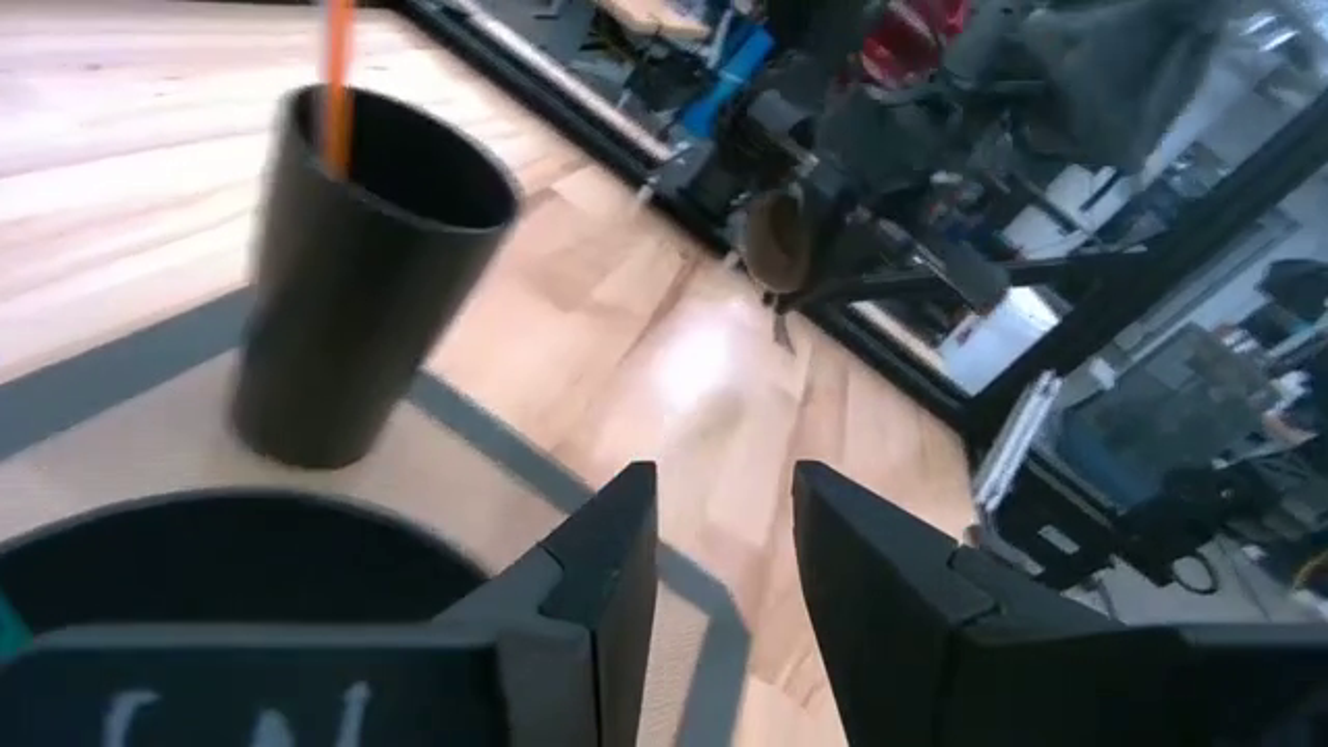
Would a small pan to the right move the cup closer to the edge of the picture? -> Yes.
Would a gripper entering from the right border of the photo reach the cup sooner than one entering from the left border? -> No.
